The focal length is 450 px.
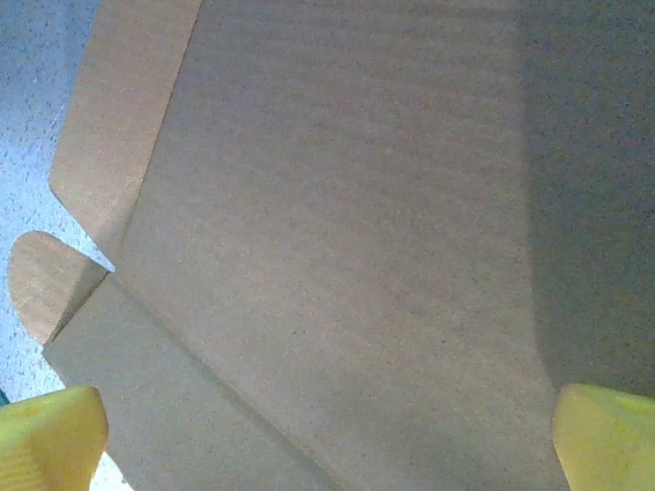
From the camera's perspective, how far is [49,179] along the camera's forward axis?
27.5 centimetres

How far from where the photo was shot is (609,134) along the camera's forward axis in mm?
100

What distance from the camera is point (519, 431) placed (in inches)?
4.08

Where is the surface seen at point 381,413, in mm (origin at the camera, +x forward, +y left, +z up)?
(125, -15, -46)

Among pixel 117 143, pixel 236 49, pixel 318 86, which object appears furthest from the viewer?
pixel 117 143

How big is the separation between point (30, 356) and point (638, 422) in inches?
11.69

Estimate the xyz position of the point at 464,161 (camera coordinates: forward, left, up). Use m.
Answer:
(0.119, -0.036, 0.022)

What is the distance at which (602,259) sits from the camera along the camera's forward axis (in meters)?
0.098

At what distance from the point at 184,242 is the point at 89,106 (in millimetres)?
129

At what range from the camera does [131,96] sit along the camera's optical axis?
8.97 inches

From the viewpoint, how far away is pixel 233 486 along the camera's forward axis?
0.154 meters

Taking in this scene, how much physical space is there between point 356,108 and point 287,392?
93 millimetres

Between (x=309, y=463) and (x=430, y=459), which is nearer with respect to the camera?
(x=430, y=459)

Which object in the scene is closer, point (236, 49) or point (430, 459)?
point (430, 459)

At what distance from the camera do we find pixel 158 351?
188 millimetres

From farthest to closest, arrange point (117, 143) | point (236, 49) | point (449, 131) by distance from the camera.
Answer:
point (117, 143) > point (236, 49) > point (449, 131)

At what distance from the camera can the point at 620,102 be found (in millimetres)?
99

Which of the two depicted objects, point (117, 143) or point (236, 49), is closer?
point (236, 49)

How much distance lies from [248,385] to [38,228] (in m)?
0.203

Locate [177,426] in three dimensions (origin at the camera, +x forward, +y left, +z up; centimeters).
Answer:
(17.4, 5.8, -7.0)

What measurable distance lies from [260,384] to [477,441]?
0.074 meters

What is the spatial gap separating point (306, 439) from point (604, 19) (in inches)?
5.40

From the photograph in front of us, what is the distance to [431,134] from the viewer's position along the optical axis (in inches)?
4.93
